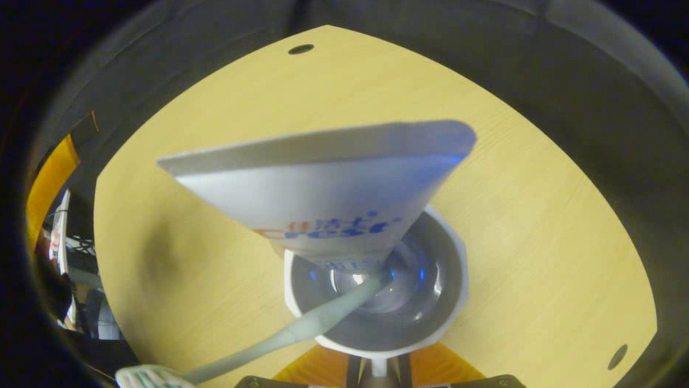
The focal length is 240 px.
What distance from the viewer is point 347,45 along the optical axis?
39.4 centimetres

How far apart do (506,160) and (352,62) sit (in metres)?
0.30

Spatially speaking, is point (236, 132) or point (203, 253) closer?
point (203, 253)

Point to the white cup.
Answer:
(447, 303)

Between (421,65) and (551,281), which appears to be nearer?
(551,281)

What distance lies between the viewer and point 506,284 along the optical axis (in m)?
0.16

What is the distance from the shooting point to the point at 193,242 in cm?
21.6

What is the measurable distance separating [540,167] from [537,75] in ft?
0.63

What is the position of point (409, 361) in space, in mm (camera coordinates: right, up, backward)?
(27, -87, -79)

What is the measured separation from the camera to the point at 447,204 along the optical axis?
0.20 metres

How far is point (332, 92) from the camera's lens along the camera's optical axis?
30.4cm

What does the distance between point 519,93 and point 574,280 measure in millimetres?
334

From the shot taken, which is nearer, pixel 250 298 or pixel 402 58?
pixel 250 298

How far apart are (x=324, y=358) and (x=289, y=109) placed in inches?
12.20

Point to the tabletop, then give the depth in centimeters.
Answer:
(554, 230), 17.3 centimeters

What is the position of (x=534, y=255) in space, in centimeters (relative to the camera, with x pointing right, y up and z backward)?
(18.2, -6.2, -16.4)

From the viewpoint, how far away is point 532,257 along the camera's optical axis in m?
0.16

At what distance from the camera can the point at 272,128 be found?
0.28 m

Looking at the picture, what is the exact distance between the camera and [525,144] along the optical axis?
0.23 metres
